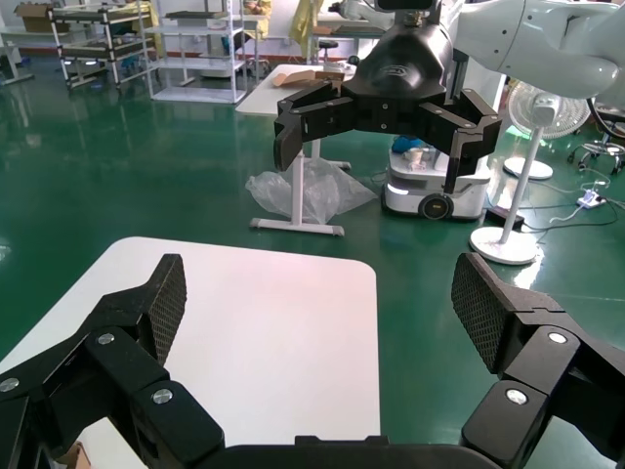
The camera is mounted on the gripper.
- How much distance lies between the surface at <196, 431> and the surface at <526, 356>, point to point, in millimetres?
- Roughly 75 mm.
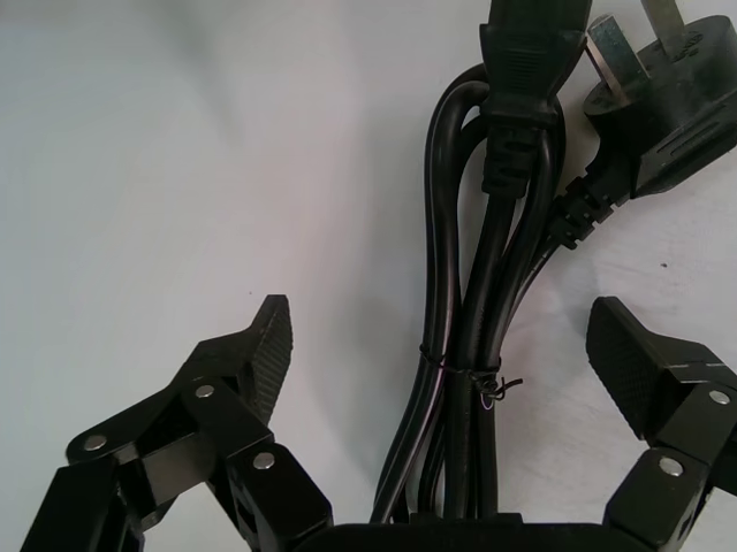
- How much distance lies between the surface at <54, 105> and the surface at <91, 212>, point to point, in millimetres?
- Roughly 50 mm.
